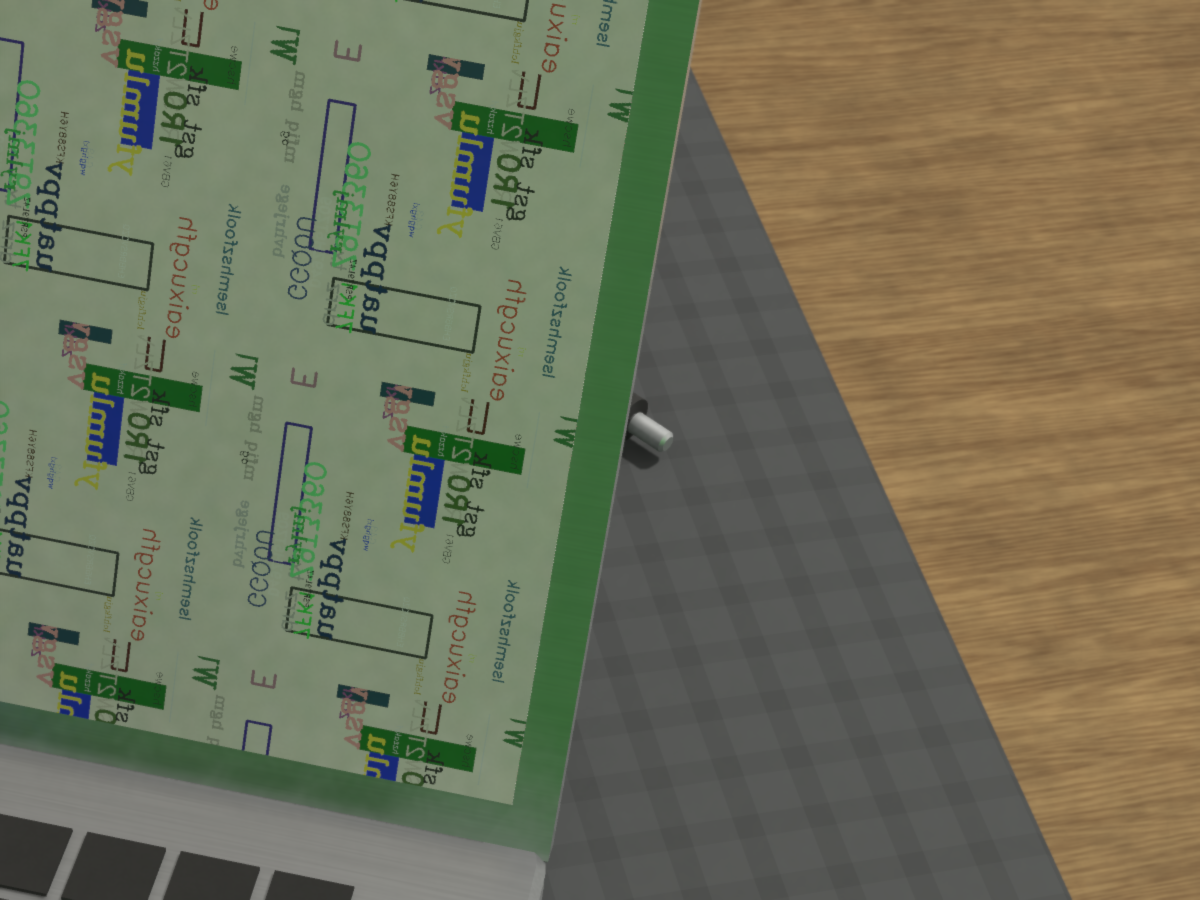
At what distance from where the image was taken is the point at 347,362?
1.608 ft

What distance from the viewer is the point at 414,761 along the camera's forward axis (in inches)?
20.21

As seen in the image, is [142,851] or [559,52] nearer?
[559,52]

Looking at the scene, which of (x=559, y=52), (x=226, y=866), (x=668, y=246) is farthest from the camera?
(x=668, y=246)

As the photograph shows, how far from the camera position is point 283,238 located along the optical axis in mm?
484

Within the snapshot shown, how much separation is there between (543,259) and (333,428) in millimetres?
53

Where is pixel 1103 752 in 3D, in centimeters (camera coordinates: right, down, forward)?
(34.0, 20.4, 174.6)

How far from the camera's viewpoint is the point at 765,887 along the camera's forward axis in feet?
1.741

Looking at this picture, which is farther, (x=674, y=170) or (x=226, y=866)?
(x=674, y=170)

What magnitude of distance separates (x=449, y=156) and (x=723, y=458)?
0.163 meters

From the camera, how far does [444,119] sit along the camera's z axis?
0.474 m

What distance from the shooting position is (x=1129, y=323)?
206.4cm

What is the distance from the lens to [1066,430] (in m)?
1.969

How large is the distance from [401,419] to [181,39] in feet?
0.268

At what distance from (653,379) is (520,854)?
0.157 metres

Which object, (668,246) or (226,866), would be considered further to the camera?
(668,246)

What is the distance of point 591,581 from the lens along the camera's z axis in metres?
0.498

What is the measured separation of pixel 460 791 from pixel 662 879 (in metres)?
0.048

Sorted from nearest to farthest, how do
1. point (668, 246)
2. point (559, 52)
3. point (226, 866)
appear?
point (559, 52)
point (226, 866)
point (668, 246)

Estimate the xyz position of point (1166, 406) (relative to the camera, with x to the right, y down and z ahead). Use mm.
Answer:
(438, -34, 1999)

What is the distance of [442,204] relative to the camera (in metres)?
0.479

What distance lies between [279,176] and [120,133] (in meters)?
0.031

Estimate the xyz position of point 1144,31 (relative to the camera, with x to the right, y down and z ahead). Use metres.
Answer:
(0.496, -0.382, 2.356)
